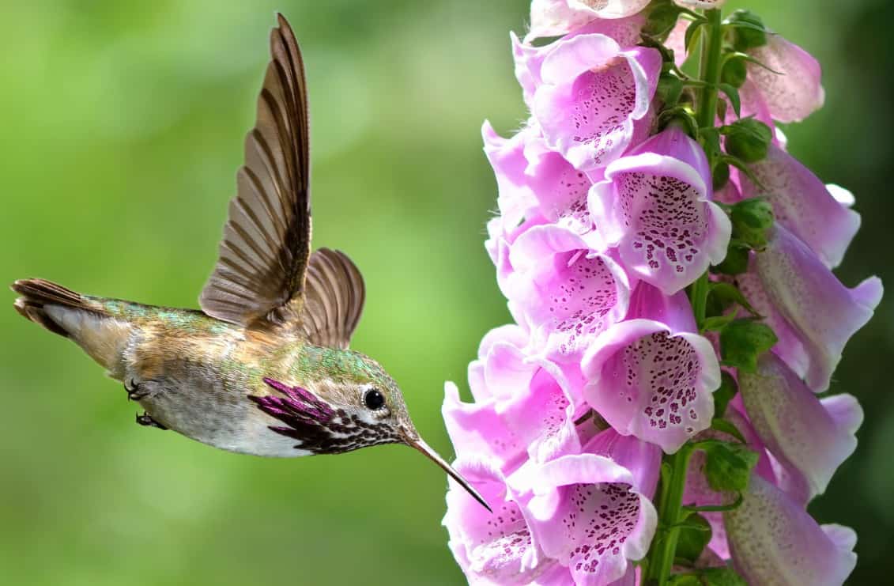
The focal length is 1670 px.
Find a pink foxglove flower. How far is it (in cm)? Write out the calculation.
Location: (653, 372)
Endpoints: (643, 283), (665, 451)
Size in the image = √((665 − 643)² + (451 − 283)²) = 169 px
Real size ≈ 2.5 cm
Depth = focal length × real size / size in the image = 1670 × 2.5 / 169 = 24.7 cm
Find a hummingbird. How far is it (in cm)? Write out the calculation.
Location: (251, 315)
Endpoints: (258, 455), (280, 14)
Size in the image = √((280 − 258)² + (455 − 14)²) = 442 px
Real size ≈ 7.0 cm
Depth = focal length × real size / size in the image = 1670 × 7.0 / 442 = 26.4 cm
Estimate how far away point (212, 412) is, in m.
0.26
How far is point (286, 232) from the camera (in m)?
0.27
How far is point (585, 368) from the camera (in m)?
0.24
